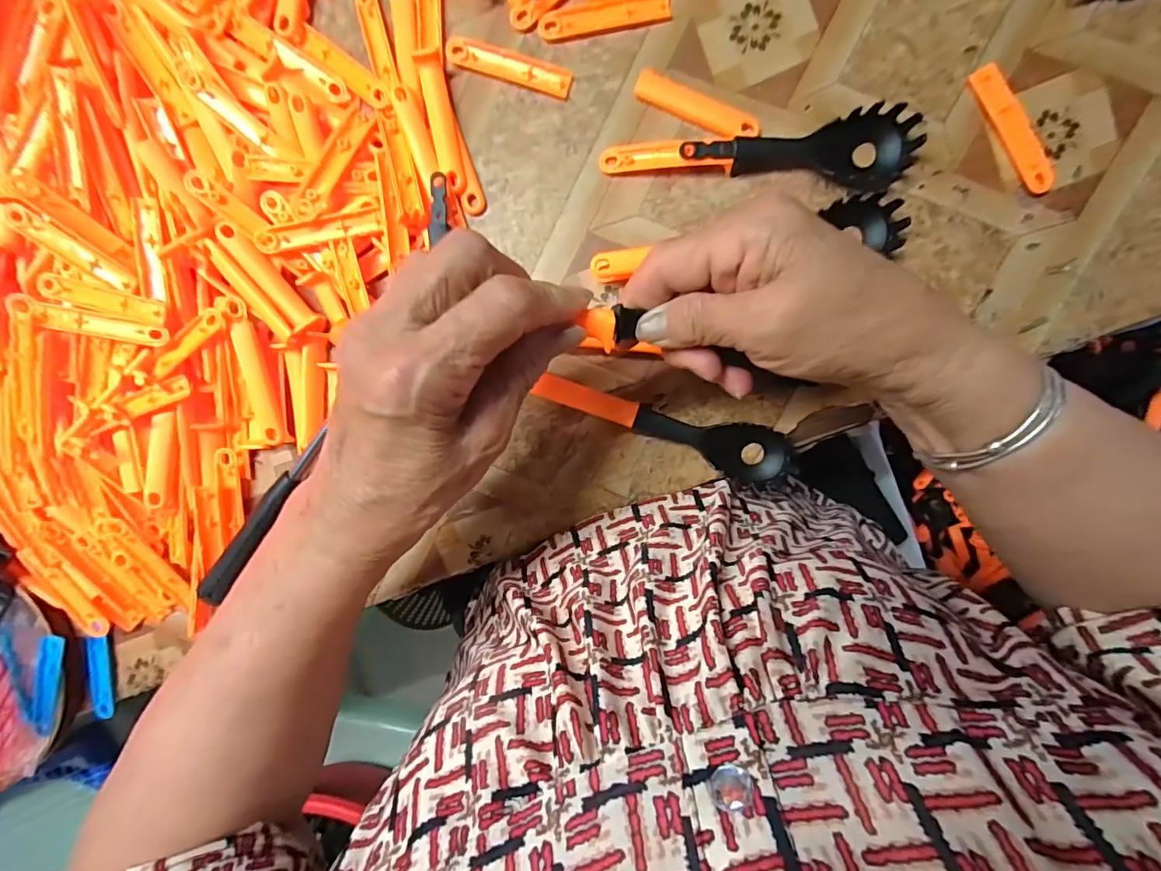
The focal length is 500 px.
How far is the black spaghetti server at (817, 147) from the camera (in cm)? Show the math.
Edge pixels: (689, 159), (915, 113)
True span ≈ 13.0 cm
Span in the image = √((915 - 689)² + (159 - 113)²) = 231 px
Distance from the camera = focal length · true span / span in the image = 500 · 13.0 / 231 = 28.1 cm
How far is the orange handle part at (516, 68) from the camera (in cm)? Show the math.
Edge pixels: (445, 46), (572, 86)
True span ≈ 7.9 cm
Span in the image = √((572 - 445)² + (86 - 46)²) = 133 px
Distance from the camera = focal length · true span / span in the image = 500 · 7.9 / 133 = 29.7 cm
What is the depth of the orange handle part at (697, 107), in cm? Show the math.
Edge pixels: (635, 81), (758, 136)
True span ≈ 7.8 cm
Span in the image = √((758 - 635)² + (136 - 81)²) = 135 px
Distance from the camera = focal length · true span / span in the image = 500 · 7.8 / 135 = 28.9 cm
